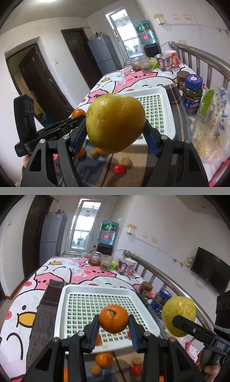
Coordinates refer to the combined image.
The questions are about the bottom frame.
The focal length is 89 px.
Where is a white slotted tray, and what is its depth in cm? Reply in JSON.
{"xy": [61, 304], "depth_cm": 23.0}
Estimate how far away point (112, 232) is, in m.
1.026
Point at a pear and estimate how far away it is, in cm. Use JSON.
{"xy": [178, 305], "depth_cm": 11.1}
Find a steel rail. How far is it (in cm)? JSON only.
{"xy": [165, 275], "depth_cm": 54.9}
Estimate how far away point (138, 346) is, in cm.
6.4
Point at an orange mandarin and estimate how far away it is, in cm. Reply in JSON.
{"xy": [114, 319], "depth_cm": 9.8}
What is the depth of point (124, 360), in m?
0.181
